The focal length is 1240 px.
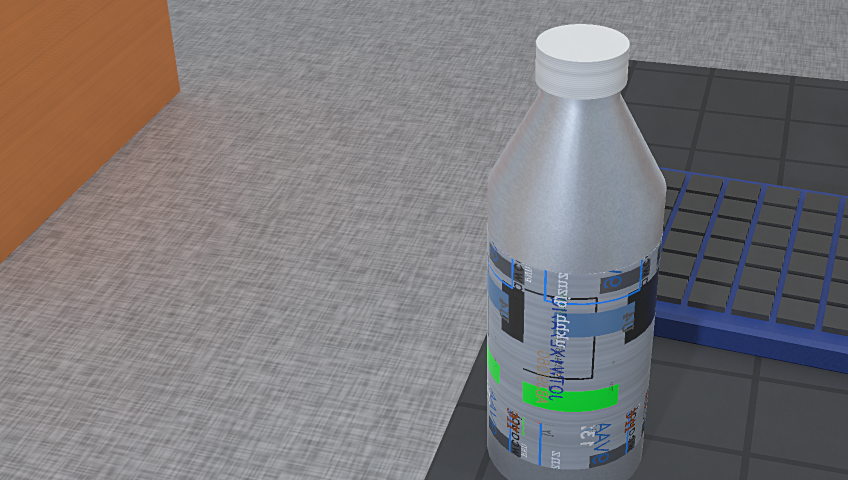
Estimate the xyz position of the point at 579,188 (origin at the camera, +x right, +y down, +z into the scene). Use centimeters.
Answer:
(5.0, -1.7, 40.2)

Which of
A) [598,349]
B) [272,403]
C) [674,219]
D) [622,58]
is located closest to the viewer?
[622,58]

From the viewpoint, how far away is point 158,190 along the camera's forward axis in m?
2.27

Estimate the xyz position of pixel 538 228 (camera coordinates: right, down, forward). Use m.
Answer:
(0.038, -0.004, 0.407)

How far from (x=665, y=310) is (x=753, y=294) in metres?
0.04

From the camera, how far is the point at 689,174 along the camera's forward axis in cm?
64.2

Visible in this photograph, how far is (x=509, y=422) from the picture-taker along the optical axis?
46.1cm

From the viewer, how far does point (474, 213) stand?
216.8 centimetres

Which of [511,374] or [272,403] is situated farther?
[272,403]

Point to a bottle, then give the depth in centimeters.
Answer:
(572, 270), 41.2 centimeters

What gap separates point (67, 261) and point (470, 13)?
1.24m

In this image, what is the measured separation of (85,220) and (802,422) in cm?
184.5

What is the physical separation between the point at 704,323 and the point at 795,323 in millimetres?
38

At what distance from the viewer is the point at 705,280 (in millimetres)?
558

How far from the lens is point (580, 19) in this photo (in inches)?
113.23

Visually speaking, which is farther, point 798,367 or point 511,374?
point 798,367

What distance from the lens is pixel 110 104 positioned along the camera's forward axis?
2.34 meters

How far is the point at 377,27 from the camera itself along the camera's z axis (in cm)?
286.8
